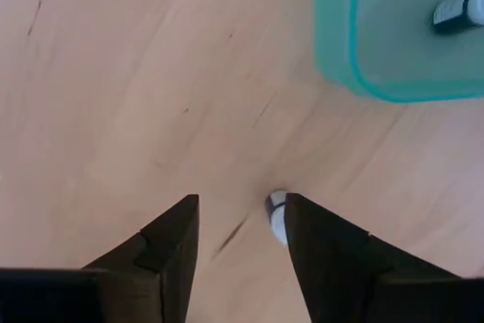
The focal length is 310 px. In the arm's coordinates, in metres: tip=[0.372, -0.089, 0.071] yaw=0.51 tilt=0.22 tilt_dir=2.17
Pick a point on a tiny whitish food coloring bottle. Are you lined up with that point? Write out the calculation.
Tiny whitish food coloring bottle: at (470, 11)
Where the gripper would land: (224, 171)
Gap right in the picture ≈ 0.105 m
Gap up in the picture ≈ 0.077 m
Picture right, in the arm's axes = (cos(yaw), sin(yaw)) = (cos(0.51), sin(0.51)) = (0.873, 0.488)
Picture up, in the arm's axes = (-sin(yaw), cos(yaw)) = (-0.488, 0.873)
Move = gap right × picture right + gap up × picture up = 0.105 × (0.873, 0.488) + 0.077 × (-0.488, 0.873) = (0.054, 0.118) m
Goal = tip + move = (0.372, -0.089) + (0.054, 0.118) = (0.426, 0.029) m
Distance to move = √(0.054² + 0.118²) = 0.130 m
Lined up (within 0.02 m)? 0.130 ≥ 0.02, so no
